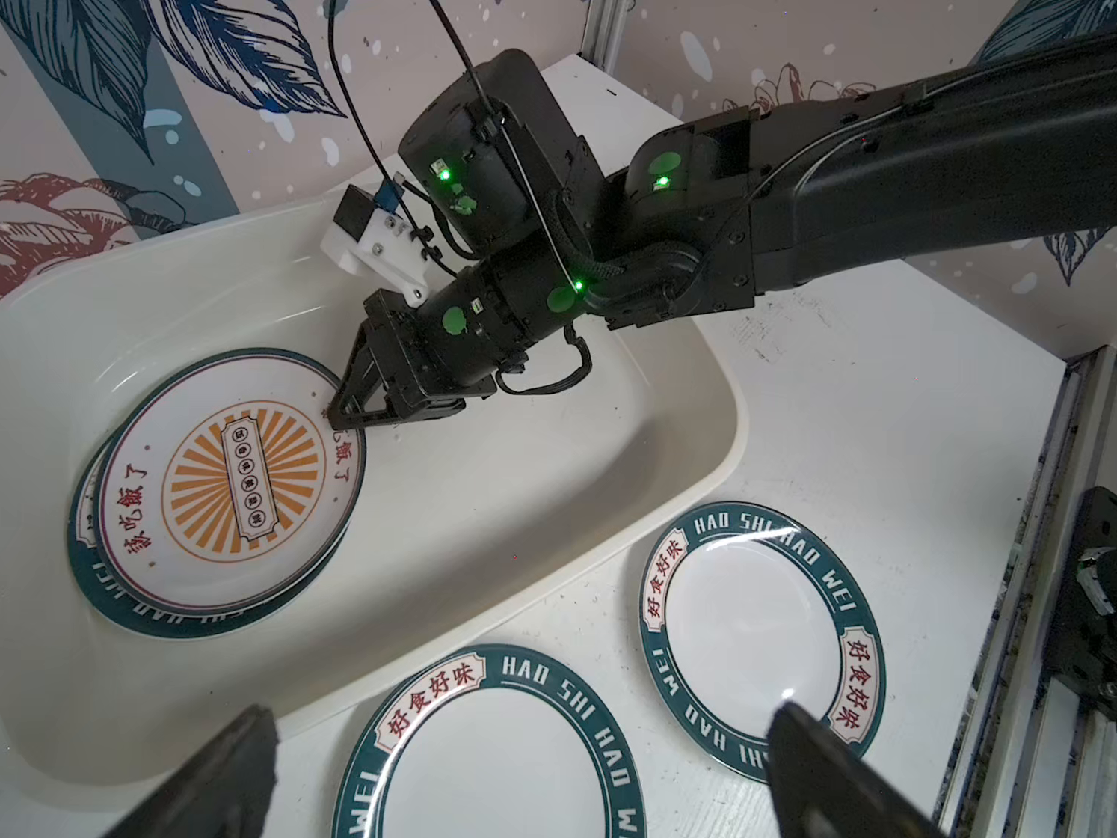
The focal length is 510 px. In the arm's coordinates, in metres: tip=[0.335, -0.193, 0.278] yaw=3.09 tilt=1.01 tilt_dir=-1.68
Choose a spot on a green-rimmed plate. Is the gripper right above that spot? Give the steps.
Green-rimmed plate: at (155, 614)
Spot straight below the gripper: (474, 753)
Offset right in the image ≈ -0.202 m
Offset up in the image ≈ 0.071 m
Image right, in the arm's axes = (cos(yaw), sin(yaw)) = (cos(3.09), sin(3.09)) = (-0.999, 0.052)
Image up, in the arm's axes = (-sin(yaw), cos(yaw)) = (-0.052, -0.999)
Move = offset right × image right + offset up × image up = -0.202 × (-0.999, 0.052) + 0.071 × (-0.052, -0.999) = (0.198, -0.081) m
New position = tip + move = (0.335, -0.193) + (0.198, -0.081) = (0.533, -0.274) m
Distance to move = √(0.198² + (-0.081)²) = 0.214 m
Lined up (within 0.02 m)? 0.214 ≥ 0.02, so no
